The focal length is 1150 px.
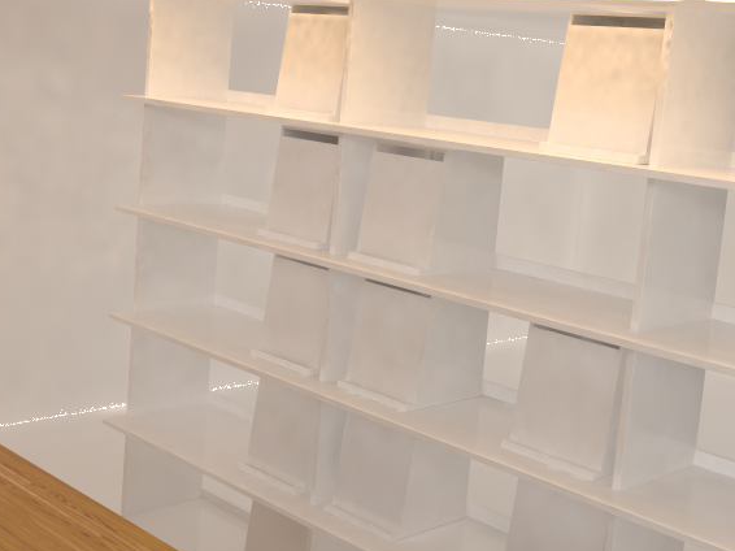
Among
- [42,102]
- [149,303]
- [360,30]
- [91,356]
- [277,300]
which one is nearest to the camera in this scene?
[360,30]

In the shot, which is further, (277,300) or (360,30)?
(277,300)

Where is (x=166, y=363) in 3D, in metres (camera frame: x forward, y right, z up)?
(3.68, -0.63, -0.27)

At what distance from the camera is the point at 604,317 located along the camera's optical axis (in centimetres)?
238

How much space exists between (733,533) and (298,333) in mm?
1312

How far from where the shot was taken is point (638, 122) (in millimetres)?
2267

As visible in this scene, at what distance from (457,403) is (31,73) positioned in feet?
8.48

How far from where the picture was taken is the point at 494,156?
9.18 ft

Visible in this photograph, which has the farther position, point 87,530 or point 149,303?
point 149,303

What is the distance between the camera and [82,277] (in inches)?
194

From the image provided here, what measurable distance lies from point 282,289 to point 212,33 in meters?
0.93

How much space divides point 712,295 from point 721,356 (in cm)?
37

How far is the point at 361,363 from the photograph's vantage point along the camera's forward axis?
2.90m

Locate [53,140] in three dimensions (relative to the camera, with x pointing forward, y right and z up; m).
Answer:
(4.72, -1.27, 0.55)

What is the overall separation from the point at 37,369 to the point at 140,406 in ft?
4.54

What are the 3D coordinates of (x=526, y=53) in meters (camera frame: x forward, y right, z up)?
(6.67, 0.93, 1.30)

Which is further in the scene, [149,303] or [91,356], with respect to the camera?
[91,356]

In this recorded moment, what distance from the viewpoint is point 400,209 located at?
278cm

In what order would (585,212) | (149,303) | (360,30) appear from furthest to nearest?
(585,212), (149,303), (360,30)

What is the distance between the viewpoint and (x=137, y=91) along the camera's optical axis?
4933 millimetres

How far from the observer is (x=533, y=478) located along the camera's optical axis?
7.80 ft

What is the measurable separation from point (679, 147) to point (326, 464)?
4.23ft

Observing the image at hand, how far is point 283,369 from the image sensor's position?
9.97 feet
